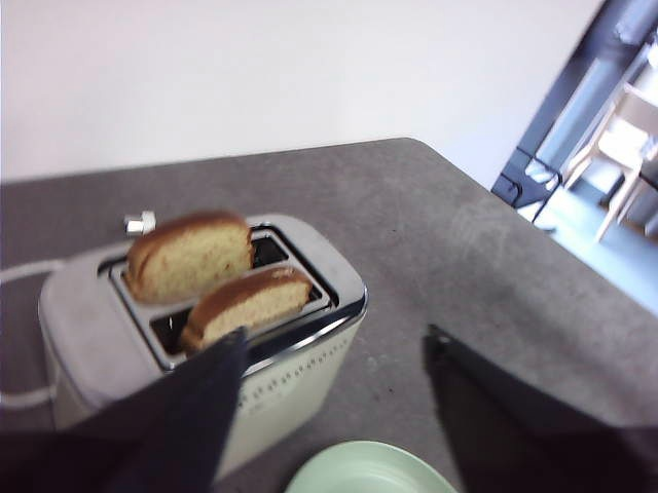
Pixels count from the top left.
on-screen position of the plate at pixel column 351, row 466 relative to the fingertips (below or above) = Below
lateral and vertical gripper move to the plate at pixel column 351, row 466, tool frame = Right 1.5 cm; down 30.8 cm
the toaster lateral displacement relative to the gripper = Left 15.4 cm
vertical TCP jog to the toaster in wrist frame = Down 10.2 cm
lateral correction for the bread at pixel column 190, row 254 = Left
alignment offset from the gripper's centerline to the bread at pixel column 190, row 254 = Left 11.8 cm; down 6.6 cm
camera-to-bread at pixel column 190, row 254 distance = 37.7 cm
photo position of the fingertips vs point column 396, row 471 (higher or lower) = Higher
